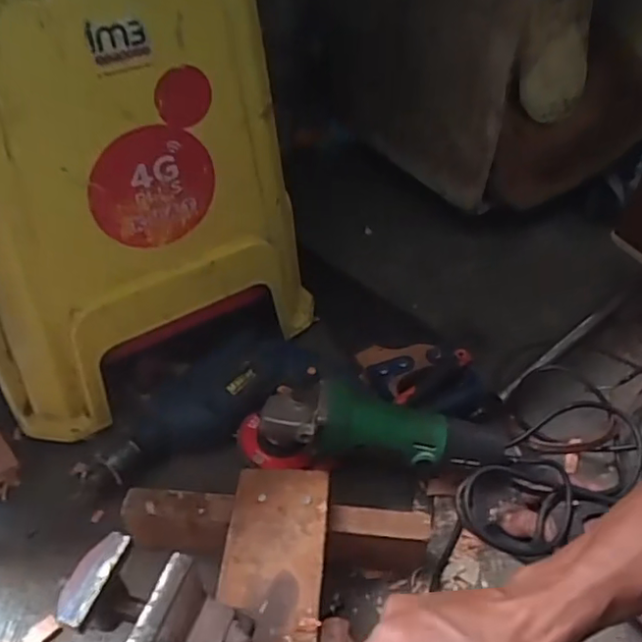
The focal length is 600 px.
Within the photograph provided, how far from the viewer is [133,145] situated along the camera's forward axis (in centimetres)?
51.9

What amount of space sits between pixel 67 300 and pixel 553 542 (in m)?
0.508

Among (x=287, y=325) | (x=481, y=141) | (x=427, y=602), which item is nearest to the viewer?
(x=427, y=602)

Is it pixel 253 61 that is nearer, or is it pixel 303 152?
pixel 253 61

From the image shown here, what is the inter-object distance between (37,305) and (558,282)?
0.706 meters

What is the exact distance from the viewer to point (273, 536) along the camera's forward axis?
1.615 feet

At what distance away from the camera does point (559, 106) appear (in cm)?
93.4

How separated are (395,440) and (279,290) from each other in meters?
0.236

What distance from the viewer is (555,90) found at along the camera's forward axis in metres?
0.916

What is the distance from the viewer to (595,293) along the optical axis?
34.47 inches

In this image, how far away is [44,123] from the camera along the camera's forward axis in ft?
1.552

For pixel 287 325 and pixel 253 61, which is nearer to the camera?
pixel 253 61

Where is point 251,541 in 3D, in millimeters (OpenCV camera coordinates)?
(-56, 179, 487)

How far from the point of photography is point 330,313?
792 mm

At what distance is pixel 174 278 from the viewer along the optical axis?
605mm

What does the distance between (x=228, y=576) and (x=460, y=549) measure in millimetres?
253

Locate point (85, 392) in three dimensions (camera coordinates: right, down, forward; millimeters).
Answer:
(-243, 74, 636)

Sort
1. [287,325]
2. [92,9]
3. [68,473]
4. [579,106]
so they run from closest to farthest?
[92,9] → [68,473] → [287,325] → [579,106]

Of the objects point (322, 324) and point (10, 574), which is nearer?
point (10, 574)

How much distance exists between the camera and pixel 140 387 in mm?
714

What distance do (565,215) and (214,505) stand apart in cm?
75.6

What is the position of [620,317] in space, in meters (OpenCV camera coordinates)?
(0.443, -0.005, 0.852)

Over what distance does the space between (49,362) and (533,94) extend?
748mm
